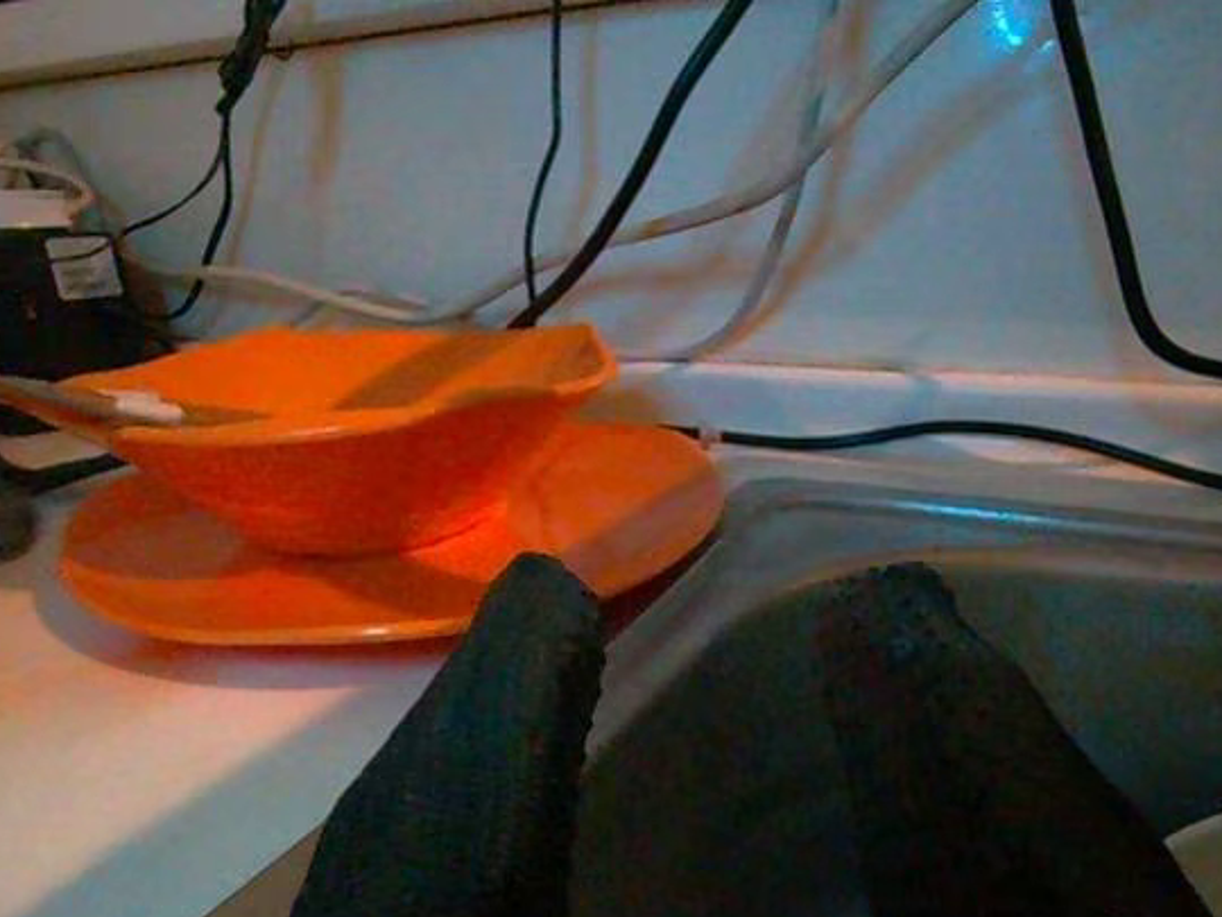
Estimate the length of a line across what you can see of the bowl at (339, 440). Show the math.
True size: about 13.1 cm
Opposite edges: (107, 443), (549, 439)
Size in the image = sqrt((549 - 107)^2 + (443 - 439)^2) = 442 px
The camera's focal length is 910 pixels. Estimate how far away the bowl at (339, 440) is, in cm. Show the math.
Depth = focal length * true size / size in the image = 910 * 13.1 / 442 = 27.0 cm
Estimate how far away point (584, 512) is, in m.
0.34
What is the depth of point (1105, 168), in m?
0.29
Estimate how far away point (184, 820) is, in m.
0.19
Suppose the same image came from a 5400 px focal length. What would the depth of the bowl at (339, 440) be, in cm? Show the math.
Depth = focal length * true size / size in the image = 5400 * 13.1 / 442 = 160.0 cm
